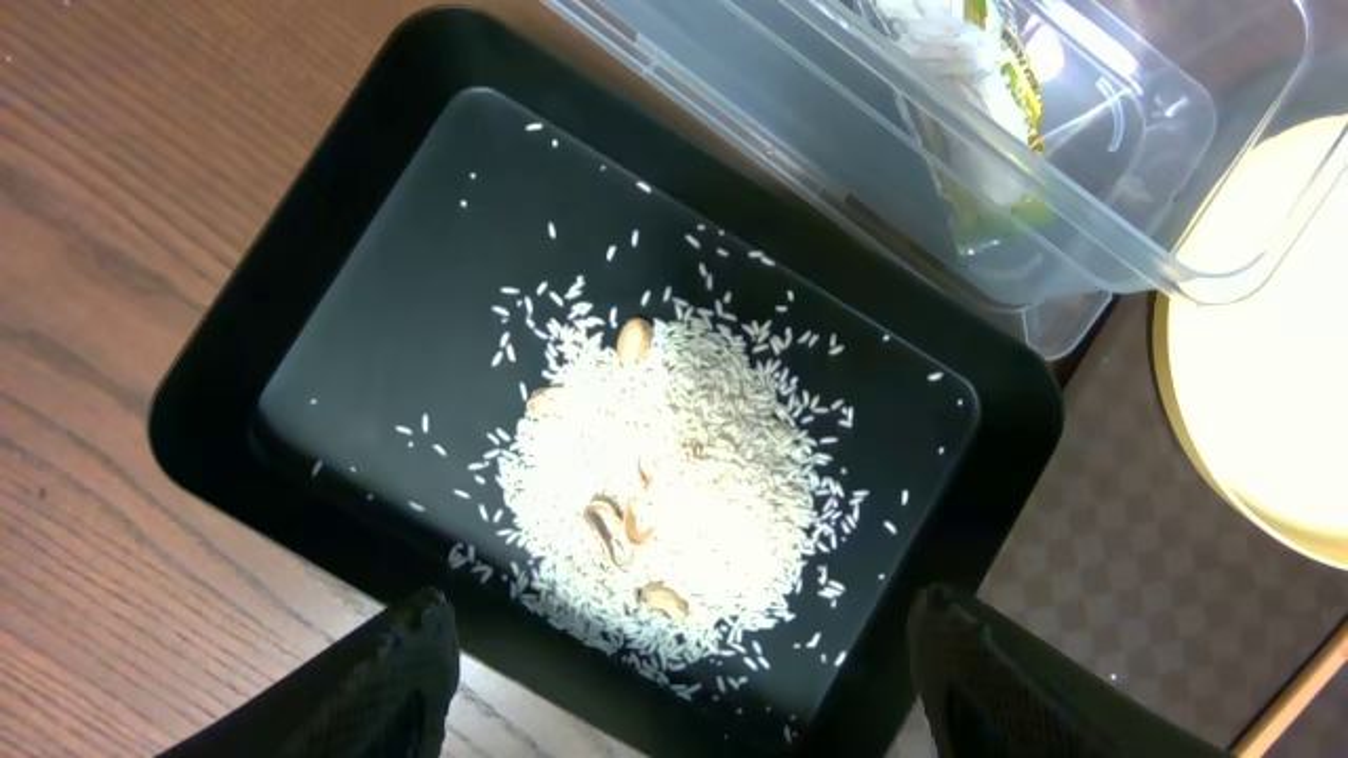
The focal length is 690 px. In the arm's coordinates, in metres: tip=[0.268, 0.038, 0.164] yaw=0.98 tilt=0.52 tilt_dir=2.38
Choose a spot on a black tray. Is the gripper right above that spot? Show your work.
Black tray: pixel (348, 325)
Where the gripper would land: (632, 494)
Error right in the image ≈ -0.109 m
Error up in the image ≈ 0.063 m
Image right, in the arm's axes = (cos(yaw), sin(yaw)) = (cos(0.98), sin(0.98)) = (0.557, 0.830)
Image up, in the arm's axes = (-sin(yaw), cos(yaw)) = (-0.830, 0.557)
Move = error right · image right + error up · image up = -0.109 · (0.557, 0.830) + 0.063 · (-0.830, 0.557) = (-0.113, -0.055) m
Goal = tip + move = (0.268, 0.038) + (-0.113, -0.055) = (0.155, -0.017) m
Distance to move = √((-0.113)² + (-0.055)²) = 0.126 m
Lined up (within 0.02 m)? 0.126 ≥ 0.02, so no
